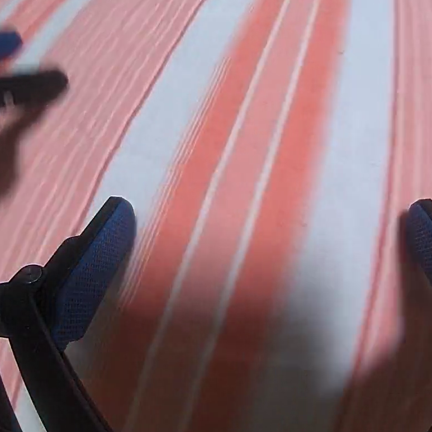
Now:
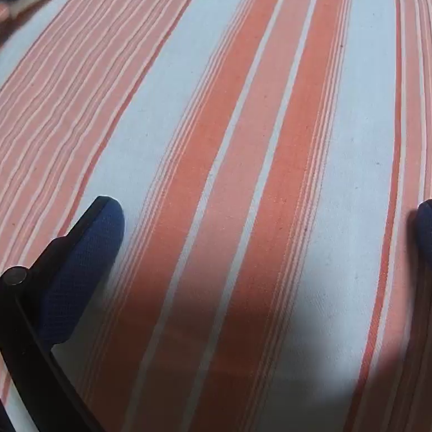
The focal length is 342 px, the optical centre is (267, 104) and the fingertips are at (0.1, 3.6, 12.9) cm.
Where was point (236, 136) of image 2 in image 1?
[240, 139]
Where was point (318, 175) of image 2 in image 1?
[316, 175]
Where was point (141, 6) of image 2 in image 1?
[150, 17]
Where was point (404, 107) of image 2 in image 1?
[401, 110]
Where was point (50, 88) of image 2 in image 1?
[65, 95]
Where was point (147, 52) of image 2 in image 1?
[156, 61]
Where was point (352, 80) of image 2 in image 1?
[350, 85]
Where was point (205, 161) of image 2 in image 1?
[210, 163]
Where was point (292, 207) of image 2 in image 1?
[291, 205]
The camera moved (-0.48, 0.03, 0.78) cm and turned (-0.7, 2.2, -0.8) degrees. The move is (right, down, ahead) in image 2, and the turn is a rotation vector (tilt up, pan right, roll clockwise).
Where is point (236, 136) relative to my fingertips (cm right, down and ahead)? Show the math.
In image 1: (240, 139)
Lens distortion: small
Corrected for the turn = (240, 139) rotated by (0.7, -2.2, 0.8) degrees = (226, 134)
Disparity in x = 226 − 236 = -10 px
Pixels from centre = 226 − 267 = -41 px
Depth = (focal length × move right − pixels from centre × move ahead) / disparity = (342 × (-0.48) − (-41) × 0.78) / (-10) = (-164.16 − (-31.98)) / (-10) = -132.18 / (-10) = 13.2 cm
Right of the camera = (x − centre x) × depth / focal length = (236 − 267) × 13.2 / 342 = -1.2 cm
Down from the camera = (y − centre y) × depth / focal length = (136 − 104) × 13.2 / 342 = 1.2 cm
From the fingertips = (right, down, depth) − fingertips = (-1.2, 1.2, 13.2) − (0.1, 3.6, 12.9) = (-1.3, -2.4, 0.3) cm
Between the fingers? no
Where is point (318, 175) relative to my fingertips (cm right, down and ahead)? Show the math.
In image 1: (316, 175)
Lens distortion: small
Corrected for the turn = (316, 175) rotated by (0.7, -2.2, 0.8) degrees = (302, 171)
Disparity in x = 302 − 318 = -16 px
Pixels from centre = 302 − 267 = 35 px
Depth = (focal length × move right − pixels from centre × move ahead) / disparity = (342 × (-0.48) − 35 × 0.78) / (-16) = (-164.16 − 27.3) / (-16) = -191.46 / (-16) = 12.0 cm
Right of the camera = (x − centre x) × depth / focal length = (318 − 267) × 12.0 / 342 = 1.8 cm
Down from the camera = (y − centre y) × depth / focal length = (175 − 104) × 12.0 / 342 = 2.5 cm
From the fingertips = (right, down, depth) − fingertips = (1.8, 2.5, 12.0) − (0.1, 3.6, 12.9) = (1.7, -1.1, -0.9) cm
Between the fingers? maybe
